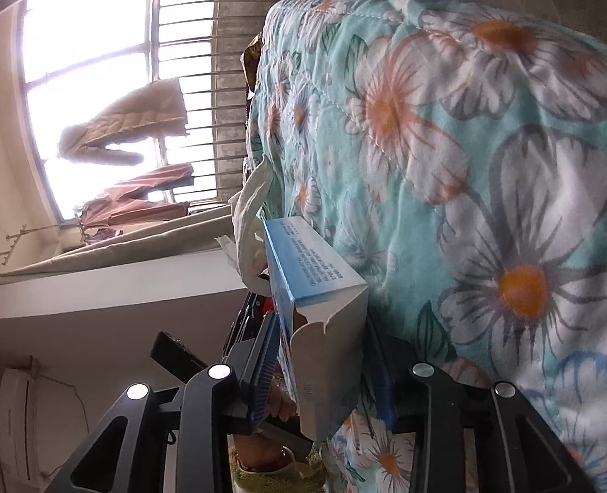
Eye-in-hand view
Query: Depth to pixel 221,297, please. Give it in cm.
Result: 129.5cm
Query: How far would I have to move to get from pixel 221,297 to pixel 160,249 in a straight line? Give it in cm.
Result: 49.6cm
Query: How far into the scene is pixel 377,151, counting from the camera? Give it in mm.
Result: 115mm
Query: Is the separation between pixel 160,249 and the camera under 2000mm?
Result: yes
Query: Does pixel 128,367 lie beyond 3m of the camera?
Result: no
